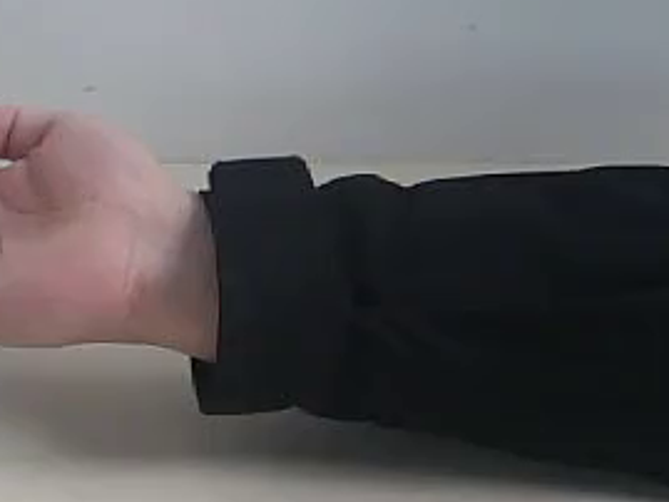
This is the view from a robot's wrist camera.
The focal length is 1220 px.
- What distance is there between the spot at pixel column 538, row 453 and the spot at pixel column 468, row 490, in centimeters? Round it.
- 3 cm
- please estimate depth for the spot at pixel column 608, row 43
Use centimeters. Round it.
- 65 cm
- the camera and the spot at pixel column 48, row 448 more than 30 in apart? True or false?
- False
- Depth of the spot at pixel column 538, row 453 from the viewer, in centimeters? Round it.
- 41 cm
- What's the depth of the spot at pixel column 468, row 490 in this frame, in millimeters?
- 426 mm
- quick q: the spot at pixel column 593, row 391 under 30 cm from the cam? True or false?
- False
